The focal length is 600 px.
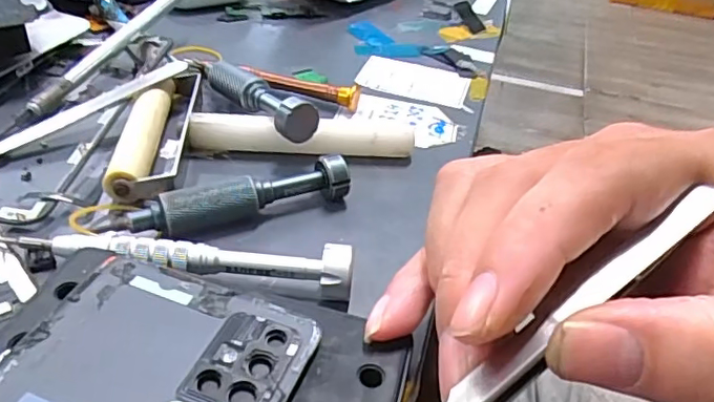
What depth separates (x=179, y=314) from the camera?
0.558ft

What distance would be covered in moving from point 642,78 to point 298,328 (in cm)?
217.9

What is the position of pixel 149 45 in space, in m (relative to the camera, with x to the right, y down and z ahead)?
(-0.108, -0.081, 0.310)

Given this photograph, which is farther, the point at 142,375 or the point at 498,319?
the point at 142,375

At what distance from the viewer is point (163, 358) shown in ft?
0.516

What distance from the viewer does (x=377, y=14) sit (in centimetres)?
40.3

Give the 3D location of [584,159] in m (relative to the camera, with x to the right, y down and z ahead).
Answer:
(0.054, -0.010, 0.145)

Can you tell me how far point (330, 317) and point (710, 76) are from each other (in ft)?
7.480

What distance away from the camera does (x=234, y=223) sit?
223mm

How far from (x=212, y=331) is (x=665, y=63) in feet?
7.630

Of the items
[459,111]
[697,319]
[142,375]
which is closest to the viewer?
[697,319]

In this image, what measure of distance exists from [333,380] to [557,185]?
7.6 centimetres

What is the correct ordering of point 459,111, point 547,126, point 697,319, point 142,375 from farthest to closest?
point 547,126 > point 459,111 > point 142,375 > point 697,319

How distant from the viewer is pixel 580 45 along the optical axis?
2.247 meters

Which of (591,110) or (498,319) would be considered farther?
(591,110)

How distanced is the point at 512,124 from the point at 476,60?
143.4 cm

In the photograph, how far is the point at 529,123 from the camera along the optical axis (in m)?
1.752

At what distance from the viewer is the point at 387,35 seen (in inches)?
14.90

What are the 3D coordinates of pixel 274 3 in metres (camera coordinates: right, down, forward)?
(-0.055, -0.132, 0.402)

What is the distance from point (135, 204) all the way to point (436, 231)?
0.406 ft

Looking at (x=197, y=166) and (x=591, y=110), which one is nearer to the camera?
(x=197, y=166)

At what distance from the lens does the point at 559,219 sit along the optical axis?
13.5 centimetres

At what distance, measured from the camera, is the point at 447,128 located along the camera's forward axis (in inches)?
11.65
